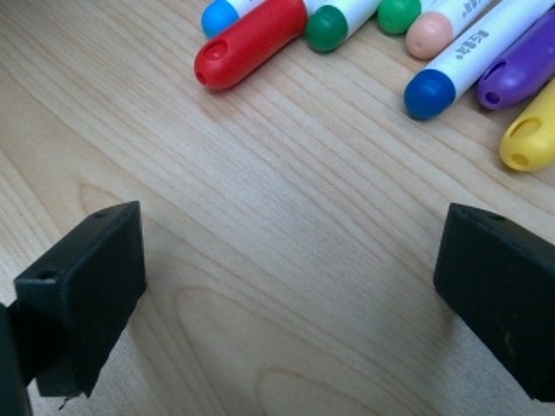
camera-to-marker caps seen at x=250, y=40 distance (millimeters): 126
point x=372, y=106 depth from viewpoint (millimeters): 133
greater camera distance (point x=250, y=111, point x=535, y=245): point x=250, y=111
